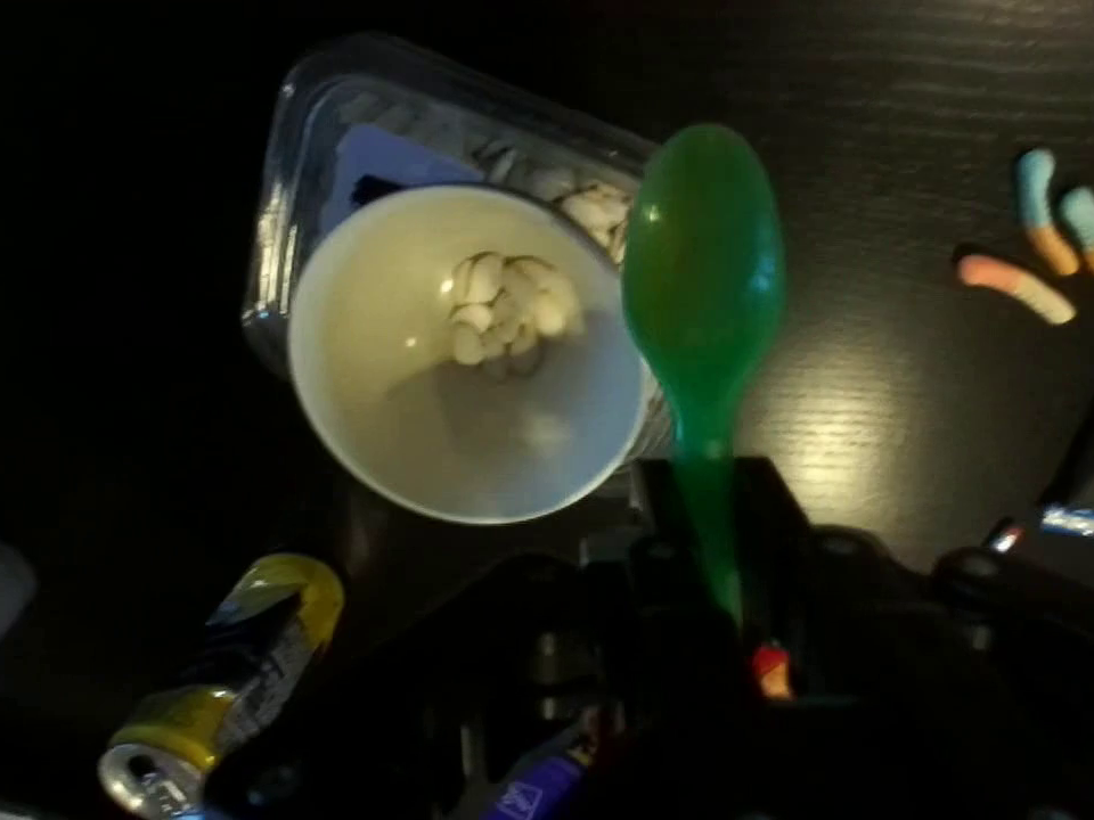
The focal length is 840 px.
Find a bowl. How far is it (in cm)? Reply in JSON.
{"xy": [483, 451], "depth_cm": 30.5}
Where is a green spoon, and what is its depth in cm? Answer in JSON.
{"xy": [705, 248], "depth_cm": 15.5}
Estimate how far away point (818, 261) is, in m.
0.360
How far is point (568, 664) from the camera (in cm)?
12.1
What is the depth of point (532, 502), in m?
0.285
